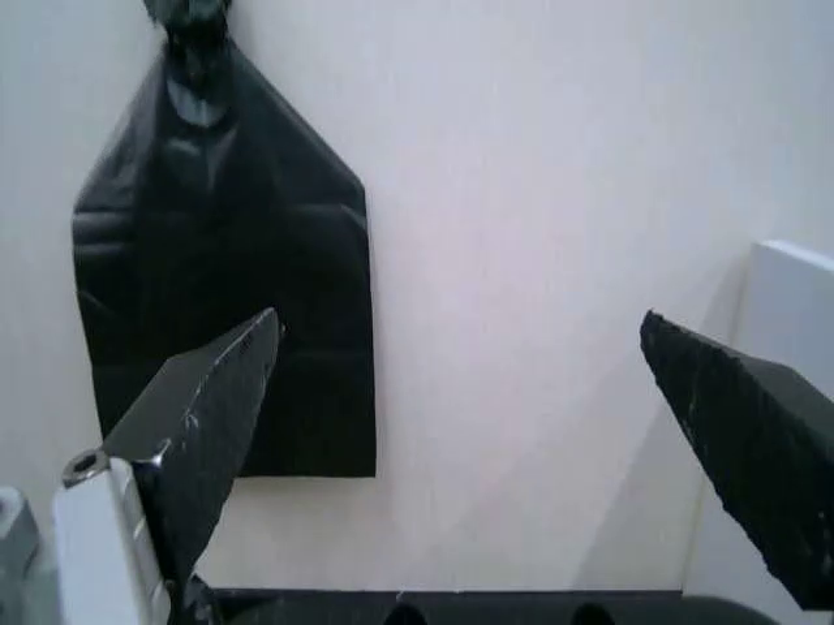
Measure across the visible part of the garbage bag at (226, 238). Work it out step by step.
Actual size: about 29.4 cm
Opposite edges: (73, 243), (366, 235)
Apparent size = sqrt((366 - 73)^2 + (243 - 235)^2) = 293 px
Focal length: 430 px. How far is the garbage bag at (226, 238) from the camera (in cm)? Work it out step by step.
Distance from the camera = focal length * actual size / apparent size = 430 * 29.4 / 293 = 43.1 cm
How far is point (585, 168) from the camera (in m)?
0.403
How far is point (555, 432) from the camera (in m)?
0.478
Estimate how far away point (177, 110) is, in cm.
39.0
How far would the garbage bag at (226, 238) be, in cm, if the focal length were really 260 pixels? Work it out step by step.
Distance from the camera = focal length * actual size / apparent size = 260 * 29.4 / 293 = 26.1 cm
